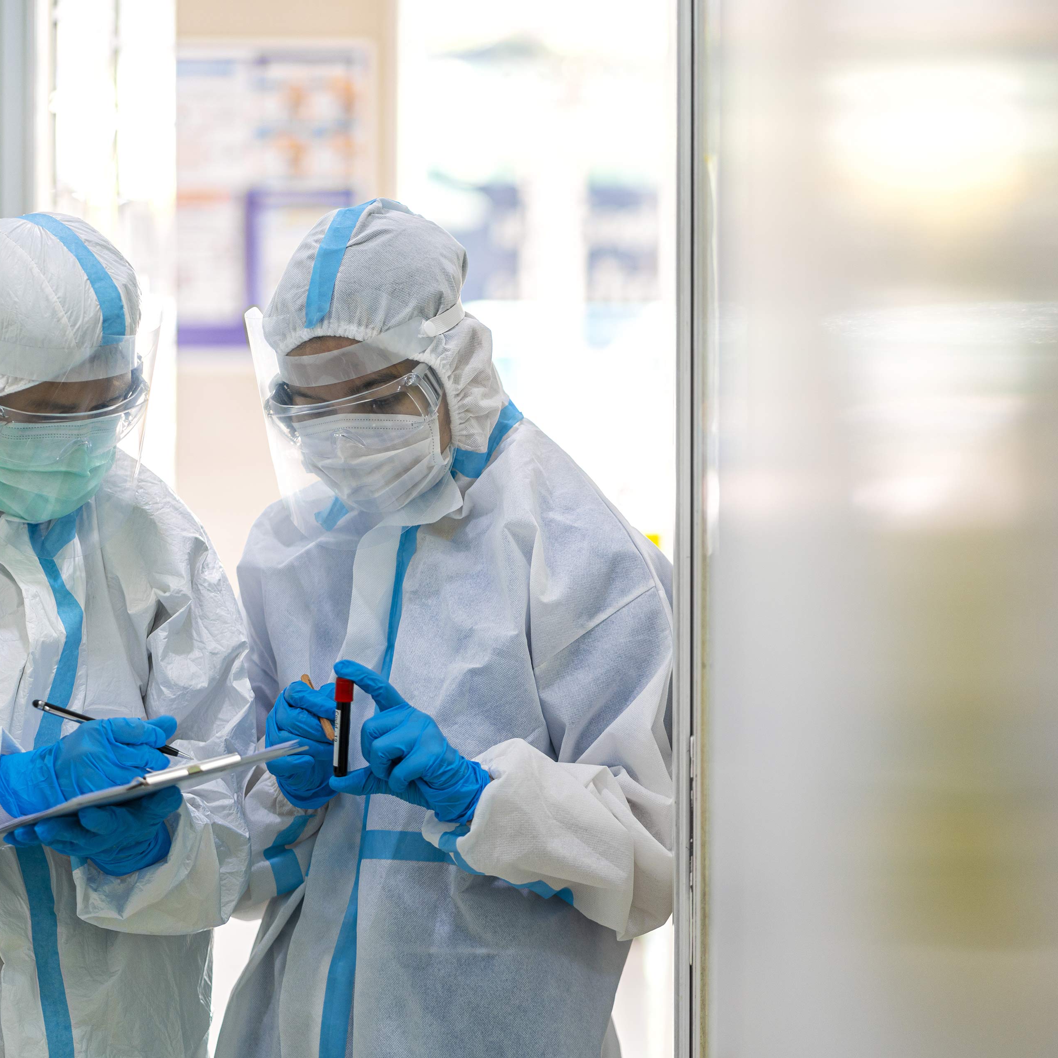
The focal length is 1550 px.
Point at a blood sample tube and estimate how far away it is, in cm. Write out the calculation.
Position in the image: (343, 723)
Endpoints: (338, 776), (343, 676)
Apparent size = sqrt((343 - 338)^2 + (776 - 676)^2) = 100 px
True size: about 7.8 cm
Distance from the camera = focal length * true size / apparent size = 1550 * 7.8 / 100 = 120.9 cm
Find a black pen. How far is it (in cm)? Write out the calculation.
Position in the image: (88, 721)
Endpoints: (32, 700), (180, 754)
Apparent size = sqrt((180 - 32)^2 + (754 - 700)^2) = 158 px
True size: about 12.0 cm
Distance from the camera = focal length * true size / apparent size = 1550 * 12.0 / 158 = 117.7 cm
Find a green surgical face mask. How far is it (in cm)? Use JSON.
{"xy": [43, 465], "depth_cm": 124.1}
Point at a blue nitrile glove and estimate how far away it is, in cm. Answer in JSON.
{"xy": [81, 763], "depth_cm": 116.2}
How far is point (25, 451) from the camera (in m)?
1.23
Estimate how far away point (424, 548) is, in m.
1.34
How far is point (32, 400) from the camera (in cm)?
124.8
